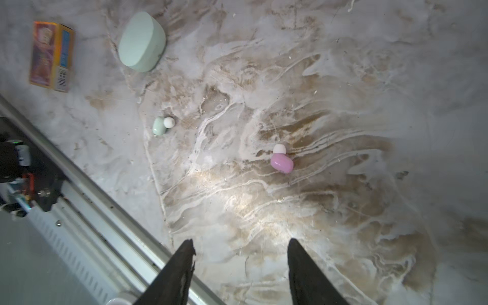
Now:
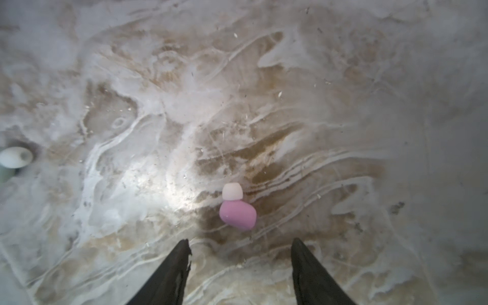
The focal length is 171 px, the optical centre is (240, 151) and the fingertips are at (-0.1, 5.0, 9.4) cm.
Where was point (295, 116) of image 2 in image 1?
[324, 106]
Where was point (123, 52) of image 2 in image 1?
[225, 69]
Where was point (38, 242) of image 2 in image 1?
[169, 170]
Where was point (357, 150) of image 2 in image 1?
[370, 130]
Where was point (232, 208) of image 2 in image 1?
[278, 158]
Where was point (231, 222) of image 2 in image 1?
[277, 167]
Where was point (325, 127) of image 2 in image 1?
[346, 114]
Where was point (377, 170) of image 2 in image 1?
[385, 145]
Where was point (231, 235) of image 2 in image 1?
[276, 179]
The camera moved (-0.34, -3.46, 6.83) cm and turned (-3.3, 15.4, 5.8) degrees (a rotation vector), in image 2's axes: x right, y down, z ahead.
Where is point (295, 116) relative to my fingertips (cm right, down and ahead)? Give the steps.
Same point in image 1: (324, 106)
Lens distortion: small
With the camera's turn undone = (324, 106) rotated by (3.3, -15.4, -5.8) degrees = (269, 94)
Shift in x = 269 − 295 = -26 px
Pixels from centre = 269 − 240 = 29 px
Depth = (focal length × move right − pixels from centre × move ahead) ÷ shift = (171 × (-0.34) − 29 × 6.83) ÷ (-26) = (-58.14 − 198.07) ÷ (-26) = -256.21 ÷ (-26) = 9.9 cm
Right of the camera ≈ 3.2 cm
Down from the camera ≈ -1.8 cm
Offset = (right, down, depth) − fingertips = (3.2, -1.8, 9.9) − (-0.1, 5.0, 9.4) = (3.3, -6.8, 0.5) cm
Between the fingers? no
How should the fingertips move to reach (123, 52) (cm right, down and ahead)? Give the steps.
Same point in image 1: (225, 69)
Lens distortion: small
With the camera's turn undone = (225, 69) rotated by (3.3, -15.4, -5.8) degrees = (165, 55)
Shift in x = 165 − 123 = 42 px
Pixels from centre = 165 − 240 = -75 px
Depth = (focal length × move right − pixels from centre × move ahead) ÷ shift = (171 × (-0.34) − (-75) × 6.83) ÷ 42 = (-58.14 − (-512.25)) ÷ 42 = 454.11 ÷ 42 = 10.8 cm
Right of the camera ≈ -7.4 cm
Down from the camera ≈ -5.9 cm
Offset = (right, down, depth) − fingertips = (-7.4, -5.9, 10.8) − (-0.1, 5.0, 9.4) = (-7.3, -10.9, 1.4) cm
Between the fingers? no
